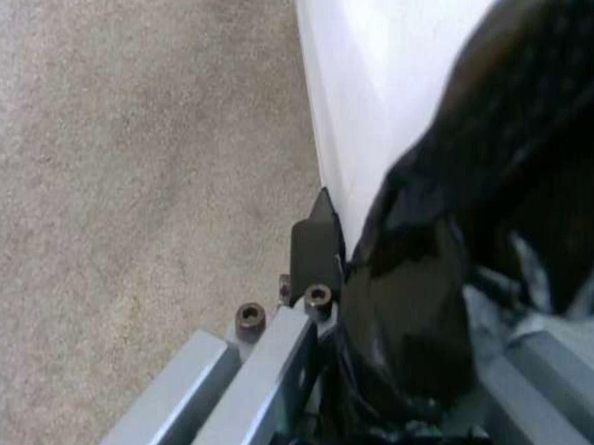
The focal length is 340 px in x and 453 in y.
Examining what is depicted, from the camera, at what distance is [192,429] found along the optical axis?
74 millimetres

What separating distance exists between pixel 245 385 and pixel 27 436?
301 millimetres

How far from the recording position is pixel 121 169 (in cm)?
28.0

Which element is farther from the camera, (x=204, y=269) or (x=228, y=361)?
(x=204, y=269)

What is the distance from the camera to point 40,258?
268 millimetres

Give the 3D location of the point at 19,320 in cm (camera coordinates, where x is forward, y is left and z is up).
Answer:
(26.7, 21.5, -5.7)

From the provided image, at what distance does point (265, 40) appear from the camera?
0.31 m

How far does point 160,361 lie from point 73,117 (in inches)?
6.56

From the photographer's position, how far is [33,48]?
25.4 centimetres

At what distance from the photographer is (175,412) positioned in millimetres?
70

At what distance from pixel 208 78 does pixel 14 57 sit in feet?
0.45

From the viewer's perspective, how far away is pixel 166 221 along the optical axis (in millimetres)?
295

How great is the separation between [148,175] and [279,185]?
0.11 meters

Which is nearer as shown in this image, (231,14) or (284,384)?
(284,384)

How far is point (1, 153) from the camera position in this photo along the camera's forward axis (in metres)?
0.25

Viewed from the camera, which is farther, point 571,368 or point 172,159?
point 172,159

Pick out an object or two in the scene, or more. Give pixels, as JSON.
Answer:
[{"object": "black bag", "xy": [419, 311]}, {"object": "white wall", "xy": [376, 69]}]

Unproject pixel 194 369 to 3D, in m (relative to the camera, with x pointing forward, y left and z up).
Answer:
(0.078, 0.023, -0.025)
